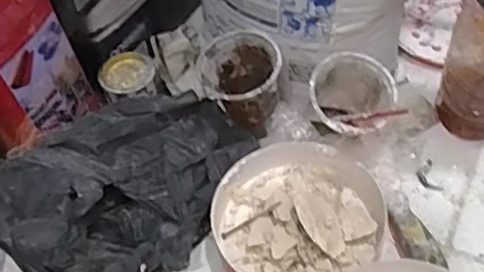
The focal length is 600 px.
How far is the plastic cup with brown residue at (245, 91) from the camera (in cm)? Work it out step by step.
Edge pixels: (255, 31), (256, 138)
Real size ≈ 11.9 cm
Size in the image = √((256 - 255)² + (138 - 31)²) = 107 px
Depth = focal length × real size / size in the image = 600 × 11.9 / 107 = 66.7 cm
